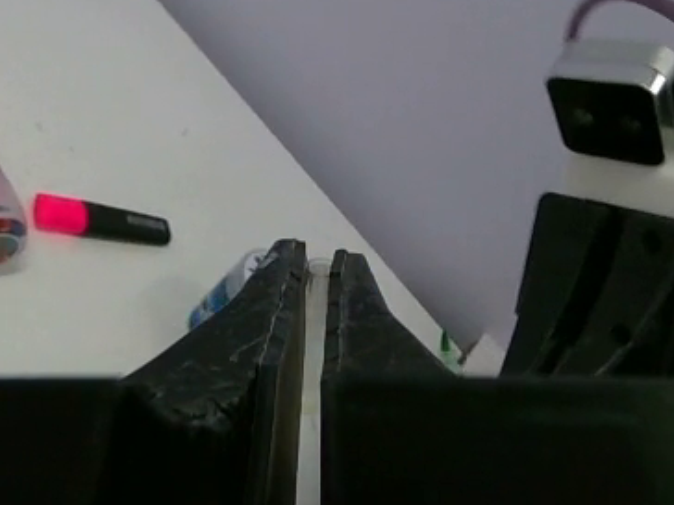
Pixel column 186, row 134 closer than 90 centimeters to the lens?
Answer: yes
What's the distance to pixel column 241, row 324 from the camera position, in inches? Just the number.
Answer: 4.0
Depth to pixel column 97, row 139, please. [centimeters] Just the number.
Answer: 59.4
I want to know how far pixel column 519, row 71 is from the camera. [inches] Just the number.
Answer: 26.8
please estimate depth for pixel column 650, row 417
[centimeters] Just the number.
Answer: 3.4
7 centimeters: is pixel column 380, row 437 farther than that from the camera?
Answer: no
